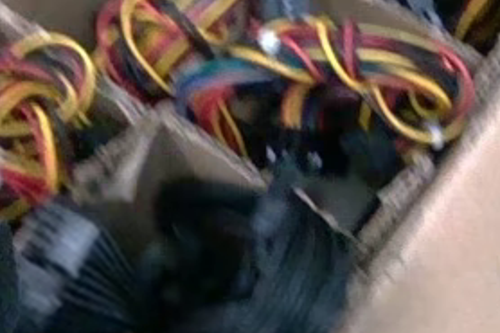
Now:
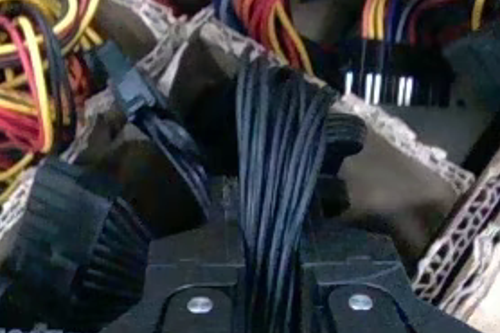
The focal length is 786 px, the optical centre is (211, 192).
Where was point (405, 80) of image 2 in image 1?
[313, 154]
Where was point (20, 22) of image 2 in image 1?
[36, 111]
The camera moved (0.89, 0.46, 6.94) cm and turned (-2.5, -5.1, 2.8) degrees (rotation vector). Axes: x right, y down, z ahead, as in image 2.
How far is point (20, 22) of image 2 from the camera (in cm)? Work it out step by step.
Same point in image 1: (36, 111)
Lens distortion: small
Corrected for the turn = (36, 111) rotated by (2.5, 5.1, -2.8) degrees = (103, 85)
Shift in x = 103 - 20 = 83 px
Pixels from centre = 103 - 211 = -108 px
Depth = (focal length × move right - pixels from centre × move ahead) / shift = (786 × 0.89 - (-108) × 6.94) / 83 = (699.54 - (-749.52)) / 83 = 1449.06 / 83 = 17.5 cm
